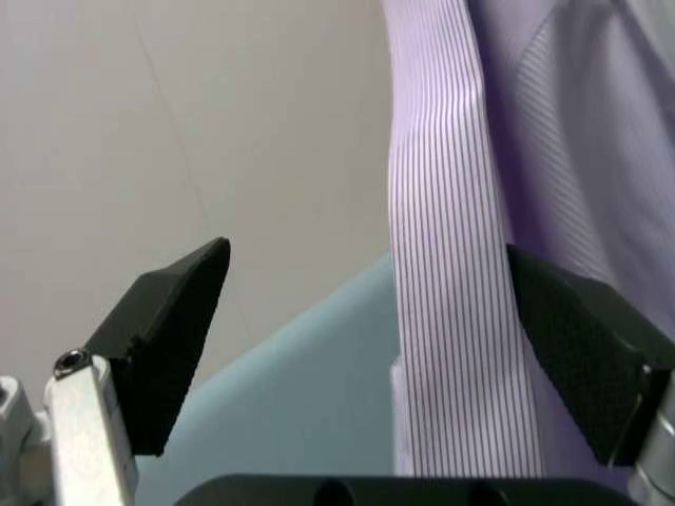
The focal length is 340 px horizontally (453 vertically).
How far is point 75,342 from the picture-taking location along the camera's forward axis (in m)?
0.57

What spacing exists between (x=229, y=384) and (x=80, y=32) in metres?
0.55

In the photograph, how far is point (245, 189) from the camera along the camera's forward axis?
2.170 feet

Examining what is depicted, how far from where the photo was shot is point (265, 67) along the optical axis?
0.69 meters

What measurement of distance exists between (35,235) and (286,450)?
49.7 centimetres

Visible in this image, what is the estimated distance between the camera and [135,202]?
612 millimetres

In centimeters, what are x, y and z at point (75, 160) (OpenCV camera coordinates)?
(-45.0, -12.4, 59.5)

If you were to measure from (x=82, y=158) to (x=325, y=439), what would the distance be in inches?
21.87

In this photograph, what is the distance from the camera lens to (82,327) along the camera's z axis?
576 mm

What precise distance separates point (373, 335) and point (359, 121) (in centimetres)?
33.5

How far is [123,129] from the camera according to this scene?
0.62 metres

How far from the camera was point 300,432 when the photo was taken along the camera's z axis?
56.2 centimetres

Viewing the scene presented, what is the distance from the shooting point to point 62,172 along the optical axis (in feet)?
1.93

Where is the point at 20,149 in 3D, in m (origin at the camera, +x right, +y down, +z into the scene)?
(-0.529, -0.135, 0.578)

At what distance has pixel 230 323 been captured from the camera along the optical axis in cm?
63.2

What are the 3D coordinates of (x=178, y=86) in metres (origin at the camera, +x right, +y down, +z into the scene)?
(-0.294, -0.240, 0.650)

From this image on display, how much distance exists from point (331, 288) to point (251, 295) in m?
0.15
